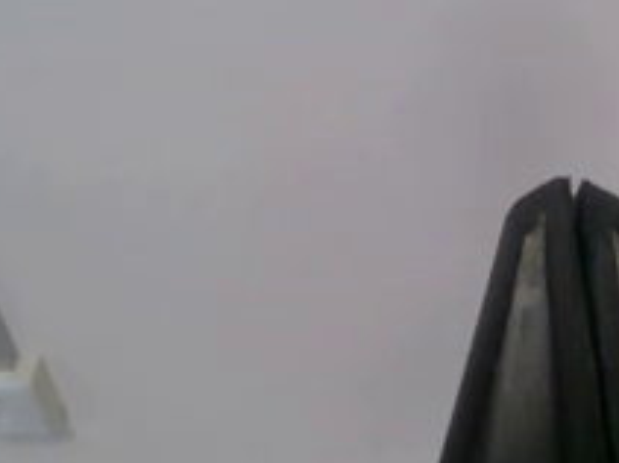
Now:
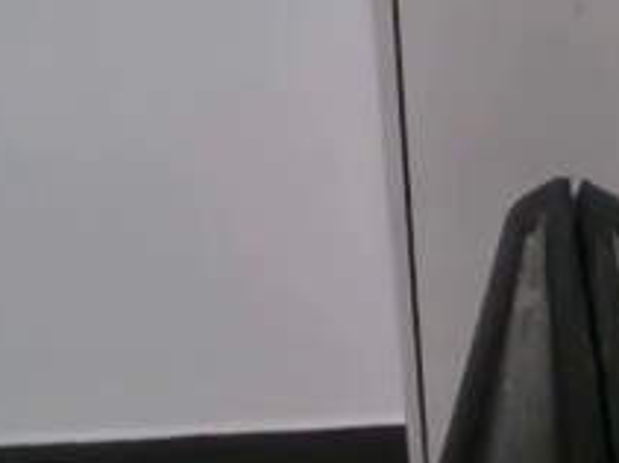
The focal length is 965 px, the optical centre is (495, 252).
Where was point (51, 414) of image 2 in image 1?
out of view
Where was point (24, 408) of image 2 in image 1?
out of view
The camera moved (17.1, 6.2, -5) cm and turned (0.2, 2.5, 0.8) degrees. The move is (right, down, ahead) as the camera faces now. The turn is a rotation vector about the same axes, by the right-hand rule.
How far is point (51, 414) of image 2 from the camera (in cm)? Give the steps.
In image 1: out of view, so can't triangulate
Depth ≈ 91.6 cm
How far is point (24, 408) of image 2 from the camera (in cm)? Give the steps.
In image 1: out of view, so can't triangulate
Depth ≈ 91.0 cm
